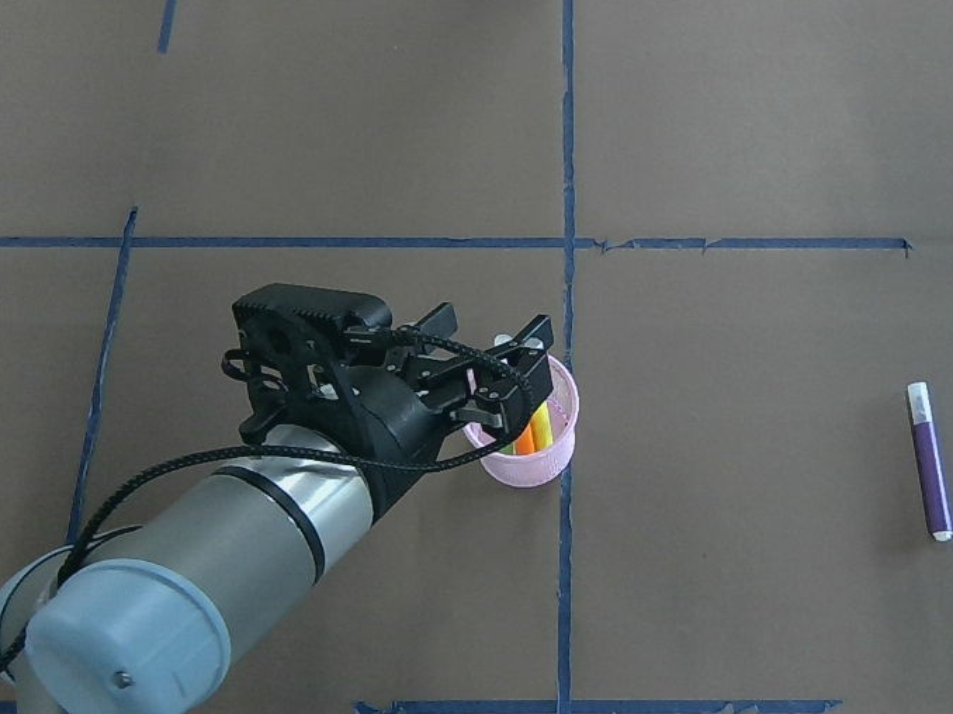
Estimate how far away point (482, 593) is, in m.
0.787
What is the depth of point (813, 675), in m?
0.768
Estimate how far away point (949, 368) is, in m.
0.859
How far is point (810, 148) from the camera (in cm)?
93.8
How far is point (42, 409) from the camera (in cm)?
83.4
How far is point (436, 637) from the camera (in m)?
0.775
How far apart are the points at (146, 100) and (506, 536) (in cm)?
55.0
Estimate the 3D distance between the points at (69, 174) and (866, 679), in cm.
83.8
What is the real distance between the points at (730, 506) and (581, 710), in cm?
20.2
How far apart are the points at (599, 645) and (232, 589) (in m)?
0.397
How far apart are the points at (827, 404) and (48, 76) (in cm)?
80.5
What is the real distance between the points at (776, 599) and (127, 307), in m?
0.612
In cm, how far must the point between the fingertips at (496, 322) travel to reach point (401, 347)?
7.7
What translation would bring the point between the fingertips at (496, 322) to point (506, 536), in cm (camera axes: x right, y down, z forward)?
-0.6, 16.9, 14.3
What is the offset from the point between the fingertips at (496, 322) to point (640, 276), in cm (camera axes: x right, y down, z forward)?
10.8, -5.1, 23.1
